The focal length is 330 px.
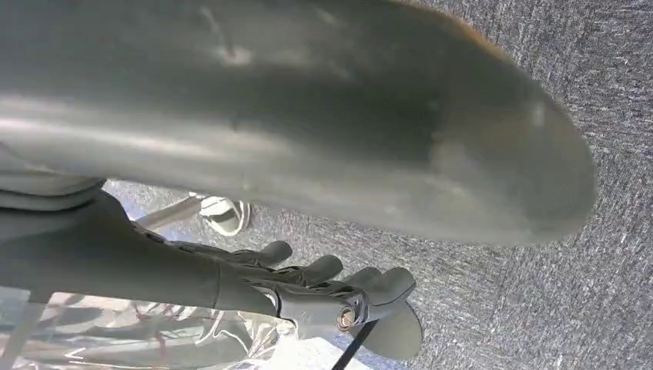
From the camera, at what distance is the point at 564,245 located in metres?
0.501
